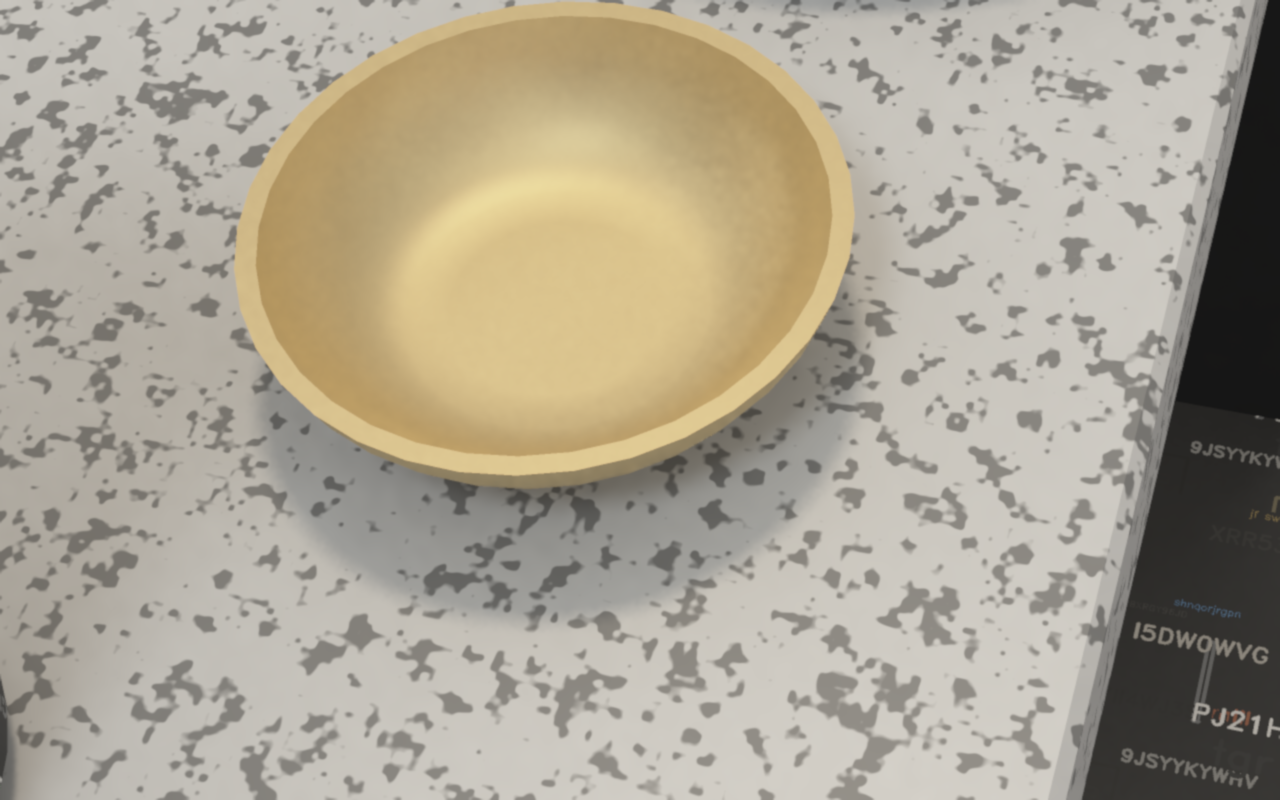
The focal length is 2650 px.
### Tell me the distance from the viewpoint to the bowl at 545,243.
about 38.6 centimetres

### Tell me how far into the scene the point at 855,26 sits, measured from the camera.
about 41.2 centimetres

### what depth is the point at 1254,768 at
about 117.1 centimetres

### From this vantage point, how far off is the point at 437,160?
about 39.1 centimetres

